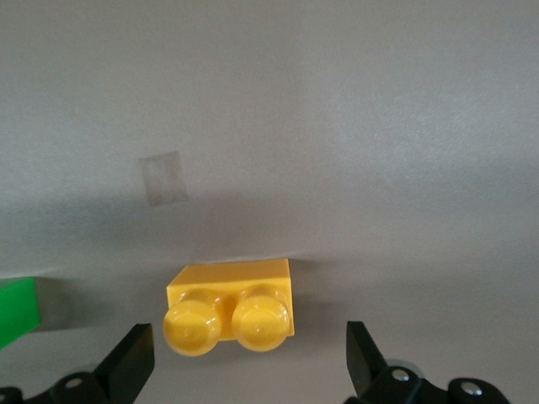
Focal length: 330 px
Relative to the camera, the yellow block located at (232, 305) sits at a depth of 0.16 meters.
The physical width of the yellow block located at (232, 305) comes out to 0.06 meters.
